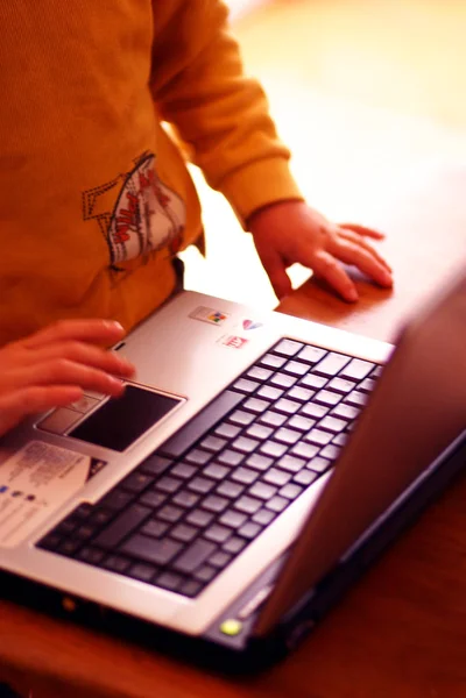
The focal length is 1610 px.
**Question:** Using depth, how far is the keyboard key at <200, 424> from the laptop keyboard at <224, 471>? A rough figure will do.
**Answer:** Straight-line distance, the keyboard key at <200, 424> to the laptop keyboard at <224, 471>: 64 mm.

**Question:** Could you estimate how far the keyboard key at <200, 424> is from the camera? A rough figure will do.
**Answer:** From the viewpoint of this photo, the keyboard key at <200, 424> is 1119 mm away.

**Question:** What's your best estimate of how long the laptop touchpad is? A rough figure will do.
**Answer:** Taking its longest dimension, the laptop touchpad measures about 80 mm.

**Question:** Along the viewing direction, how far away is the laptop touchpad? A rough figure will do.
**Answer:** The z-distance from the camera to the laptop touchpad is 1141 mm.

